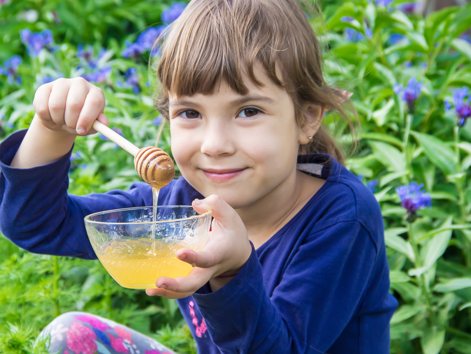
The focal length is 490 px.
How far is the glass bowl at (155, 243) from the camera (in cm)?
98.0
